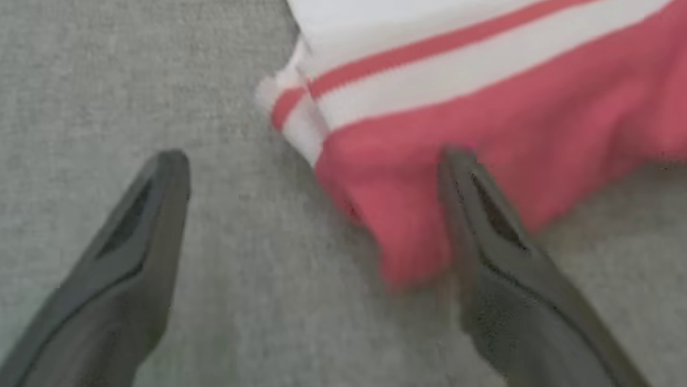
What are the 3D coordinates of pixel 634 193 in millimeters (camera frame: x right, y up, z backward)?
(57, 0, -130)

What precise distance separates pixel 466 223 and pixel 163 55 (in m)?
0.081

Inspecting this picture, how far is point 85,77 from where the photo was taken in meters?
0.130

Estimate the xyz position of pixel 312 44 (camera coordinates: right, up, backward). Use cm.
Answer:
(-0.7, 3.2, -13.3)

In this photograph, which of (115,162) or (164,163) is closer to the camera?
(164,163)

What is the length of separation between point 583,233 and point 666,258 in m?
0.015

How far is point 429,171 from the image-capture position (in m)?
0.115

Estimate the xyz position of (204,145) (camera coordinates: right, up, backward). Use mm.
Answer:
(-27, 10, -124)

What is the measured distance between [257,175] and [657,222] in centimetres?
7.7

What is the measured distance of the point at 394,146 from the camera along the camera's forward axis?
0.113 metres

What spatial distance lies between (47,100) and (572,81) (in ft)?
0.343

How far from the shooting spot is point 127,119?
0.125 meters

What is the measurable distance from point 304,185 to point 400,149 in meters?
0.020

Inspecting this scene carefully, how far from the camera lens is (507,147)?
11.8cm

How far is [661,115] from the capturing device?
5.00 inches

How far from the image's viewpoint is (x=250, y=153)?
0.406 feet

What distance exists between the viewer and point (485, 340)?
9.0 cm

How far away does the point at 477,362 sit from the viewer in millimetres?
106

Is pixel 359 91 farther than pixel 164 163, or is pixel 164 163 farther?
pixel 359 91
